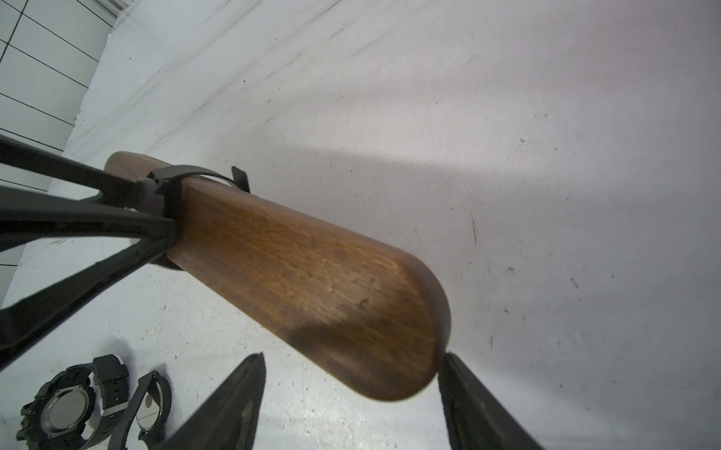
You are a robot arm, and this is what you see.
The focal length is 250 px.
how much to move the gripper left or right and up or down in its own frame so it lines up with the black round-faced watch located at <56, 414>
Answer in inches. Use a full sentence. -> The in-plane displacement from the gripper axis to the black round-faced watch located at <56, 414> amounts to 11.1 in left and 6.8 in down.
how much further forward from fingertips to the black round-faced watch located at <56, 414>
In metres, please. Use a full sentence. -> Ignoring sideways offset, the black round-faced watch located at <56, 414> is ahead of the fingertips along the tool axis by 0.075 m.
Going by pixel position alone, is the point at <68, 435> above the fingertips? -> No.
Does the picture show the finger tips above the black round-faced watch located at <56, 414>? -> Yes.
